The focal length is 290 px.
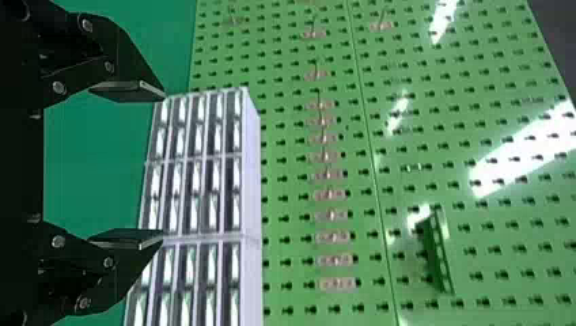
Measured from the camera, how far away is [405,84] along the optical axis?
0.781 m

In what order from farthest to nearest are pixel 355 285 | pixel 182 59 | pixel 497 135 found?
pixel 182 59 > pixel 497 135 > pixel 355 285

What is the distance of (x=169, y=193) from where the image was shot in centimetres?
59.4

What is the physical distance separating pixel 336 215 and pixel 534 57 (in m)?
0.670

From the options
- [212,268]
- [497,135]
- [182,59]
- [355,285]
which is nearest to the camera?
[212,268]

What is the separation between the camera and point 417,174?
2.271ft

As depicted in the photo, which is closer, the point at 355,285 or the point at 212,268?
the point at 212,268

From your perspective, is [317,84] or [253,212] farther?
[317,84]

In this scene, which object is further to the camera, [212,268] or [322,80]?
[322,80]

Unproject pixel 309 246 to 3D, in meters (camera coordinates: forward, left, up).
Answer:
(0.666, -0.045, -0.184)

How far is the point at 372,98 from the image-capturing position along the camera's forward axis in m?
0.781

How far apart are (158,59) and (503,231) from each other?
88.9 centimetres

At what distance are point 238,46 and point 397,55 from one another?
0.471 meters

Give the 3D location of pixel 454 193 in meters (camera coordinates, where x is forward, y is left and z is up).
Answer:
(0.665, -0.377, -0.064)

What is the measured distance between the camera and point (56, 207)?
433 millimetres

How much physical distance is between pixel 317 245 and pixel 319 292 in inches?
3.93

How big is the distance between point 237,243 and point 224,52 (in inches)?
24.58

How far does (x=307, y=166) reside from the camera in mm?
735

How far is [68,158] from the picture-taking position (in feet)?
1.511

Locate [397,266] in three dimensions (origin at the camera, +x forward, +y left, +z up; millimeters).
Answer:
(628, -232, -219)

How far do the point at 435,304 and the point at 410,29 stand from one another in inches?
28.58

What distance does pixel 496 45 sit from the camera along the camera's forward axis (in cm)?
78.6

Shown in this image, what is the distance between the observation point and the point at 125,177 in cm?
57.1
